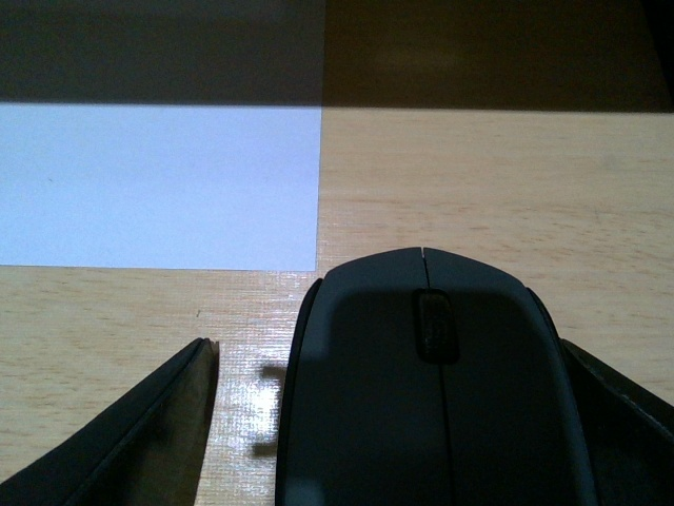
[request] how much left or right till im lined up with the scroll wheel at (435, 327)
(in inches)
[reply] right: 0.5
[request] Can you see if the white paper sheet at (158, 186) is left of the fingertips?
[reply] Yep.
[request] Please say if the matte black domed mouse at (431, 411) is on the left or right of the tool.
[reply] right
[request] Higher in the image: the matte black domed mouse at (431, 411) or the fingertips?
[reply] The fingertips.
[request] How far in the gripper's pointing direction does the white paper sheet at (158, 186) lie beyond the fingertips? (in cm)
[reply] 4.2
